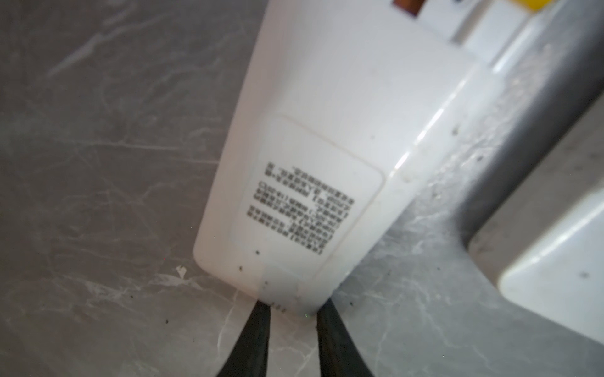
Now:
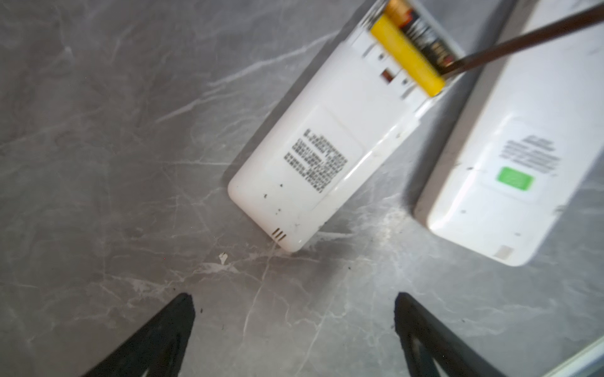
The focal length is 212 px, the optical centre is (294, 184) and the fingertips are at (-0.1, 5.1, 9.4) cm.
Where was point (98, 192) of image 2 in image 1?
[10, 178]
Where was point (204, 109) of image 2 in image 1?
[111, 53]
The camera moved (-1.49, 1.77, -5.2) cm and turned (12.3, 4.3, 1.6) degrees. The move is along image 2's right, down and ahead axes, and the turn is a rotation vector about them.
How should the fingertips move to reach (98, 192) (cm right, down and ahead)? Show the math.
In image 1: (10, 178)
Lens distortion: small
Without the rotation = (10, 178) rotated by (-12.3, -4.3, -1.6) degrees = (-46, 235)
Shift in x = -46 - 98 = -144 px
Pixels from centre = -46 - 294 = -340 px
Depth = (focal length * move right - pixels from centre * move ahead) / shift = (212 * (-1.49) - (-340) * (-5.2)) / (-144) = (-315.88 - 1768) / (-144) = -2083.88 / (-144) = 14.5 cm
Right of the camera = (x - centre x) * depth / focal length = (98 - 294) * 14.5 / 212 = -13.4 cm
Down from the camera = (y - centre y) * depth / focal length = (192 - 184) * 14.5 / 212 = 0.5 cm
From the fingertips = (right, down, depth) - fingertips = (-13.4, 0.5, 14.5) - (-0.1, 5.1, 9.4) = (-13.3, -4.6, 5.1) cm
Between the fingers? no
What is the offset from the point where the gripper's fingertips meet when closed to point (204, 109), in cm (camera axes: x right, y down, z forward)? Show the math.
In image 1: (111, 53)
Lens distortion: small
Without the rotation = (111, 53) rotated by (-12.3, -4.3, -1.6) degrees = (99, 108)
Shift in x = 99 - 204 = -105 px
Pixels from centre = 99 - 294 = -195 px
Depth = (focal length * move right - pixels from centre * move ahead) / shift = (212 * (-1.49) - (-195) * (-5.2)) / (-105) = (-315.88 - 1014) / (-105) = -1329.88 / (-105) = 12.7 cm
Right of the camera ~ -5.4 cm
Down from the camera ~ -4.2 cm
From the fingertips = (right, down, depth) - fingertips = (-5.4, -4.2, 12.7) - (-0.1, 5.1, 9.4) = (-5.3, -9.3, 3.3) cm
Between the fingers? no
